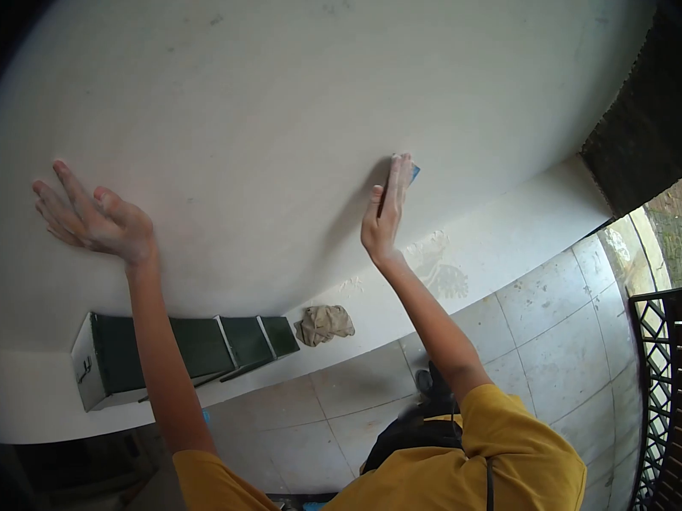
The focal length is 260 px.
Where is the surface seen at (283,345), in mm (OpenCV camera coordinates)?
(-223, 344, 951)

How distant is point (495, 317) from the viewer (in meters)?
1.196

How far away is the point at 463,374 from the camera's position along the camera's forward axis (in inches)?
12.91

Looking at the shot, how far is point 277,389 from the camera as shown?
155.4 cm

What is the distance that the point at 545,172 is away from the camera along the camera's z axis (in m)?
0.715

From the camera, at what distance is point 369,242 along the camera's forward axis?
1.365 feet

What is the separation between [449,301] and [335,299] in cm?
39.4

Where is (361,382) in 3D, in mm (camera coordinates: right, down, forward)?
(111, 713, 1356)

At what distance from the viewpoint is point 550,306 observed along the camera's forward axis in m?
1.105

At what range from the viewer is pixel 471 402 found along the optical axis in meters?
0.273

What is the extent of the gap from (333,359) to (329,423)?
0.823 metres

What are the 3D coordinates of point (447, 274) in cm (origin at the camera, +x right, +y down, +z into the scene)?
(35.5, 6.3, 82.5)

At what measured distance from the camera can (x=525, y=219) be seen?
29.33 inches

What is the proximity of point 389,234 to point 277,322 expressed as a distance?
73.8 cm

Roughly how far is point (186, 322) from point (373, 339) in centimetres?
62.2

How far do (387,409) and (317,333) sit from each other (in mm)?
767

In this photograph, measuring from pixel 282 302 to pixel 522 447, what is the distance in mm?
780

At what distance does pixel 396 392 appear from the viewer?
1.285m
